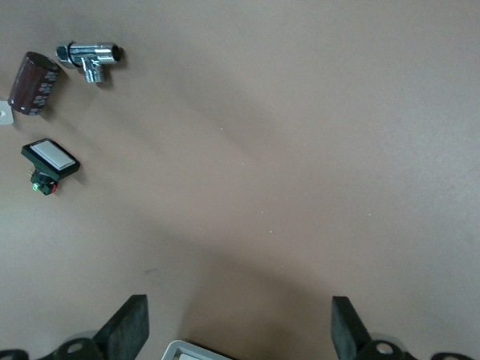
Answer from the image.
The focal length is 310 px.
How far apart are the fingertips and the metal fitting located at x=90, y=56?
It's 289 millimeters.
